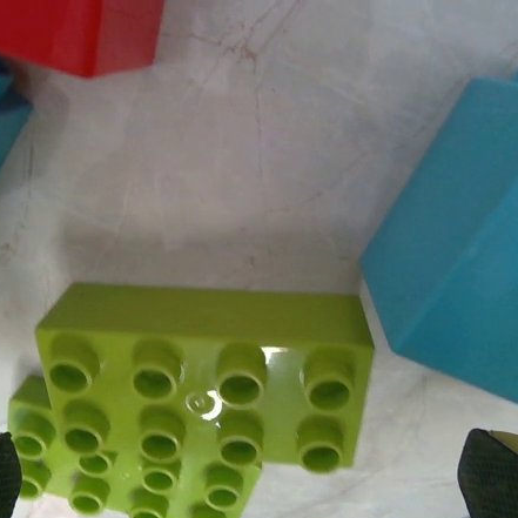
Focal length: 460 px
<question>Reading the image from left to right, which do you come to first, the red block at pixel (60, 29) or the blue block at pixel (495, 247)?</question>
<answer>the red block</answer>
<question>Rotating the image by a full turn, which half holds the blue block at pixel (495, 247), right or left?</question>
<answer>right</answer>
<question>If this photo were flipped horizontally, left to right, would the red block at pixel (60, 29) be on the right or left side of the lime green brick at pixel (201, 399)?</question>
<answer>right</answer>
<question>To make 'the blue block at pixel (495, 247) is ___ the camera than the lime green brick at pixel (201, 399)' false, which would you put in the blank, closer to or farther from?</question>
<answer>farther from</answer>
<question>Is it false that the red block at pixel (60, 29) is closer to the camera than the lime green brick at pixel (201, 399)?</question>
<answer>no</answer>
